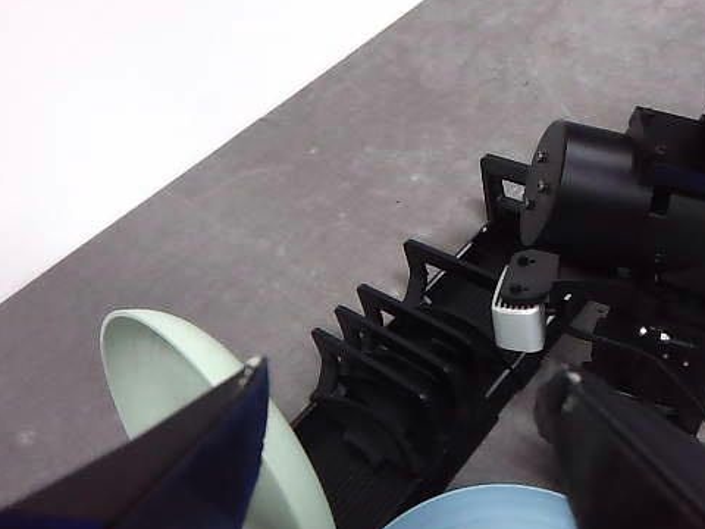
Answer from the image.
Give me the depth of the surface at (8, 299). Use metres. Reply in plain English.
Answer: It's roughly 0.736 meters from the lens.
How far are the plate rack at pixel (413, 332) and the surface at (622, 81) from each other? Use metres. Reply in plain English.
Answer: Somewhere around 0.421 meters.
how far between the surface at (651, 257) and the surface at (575, 185)
Use metres. Reply in plain English.
Answer: 0.048 meters
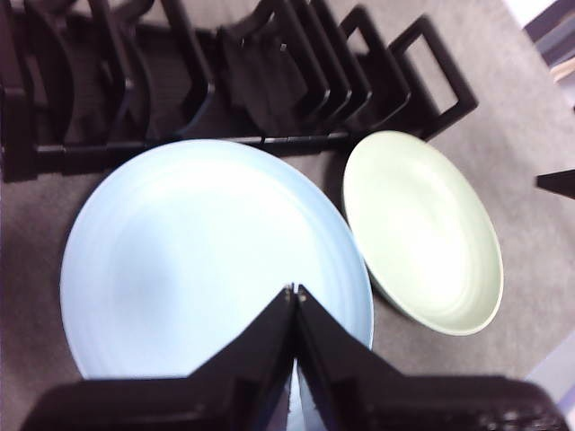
Give me the depth of the blue plate at pixel (207, 260). Use metres. Reply in plain English.
Answer: It's roughly 0.273 meters from the lens.
How far are the rack at pixel (234, 81) and the blue plate at pixel (207, 260) from each other? Use metres. Reply in plain English.
Answer: Somewhere around 0.152 meters.
how far between the green plate at pixel (422, 229) and the surface at (82, 343)
Use metres. Reply in plain English.
Answer: 0.312 meters
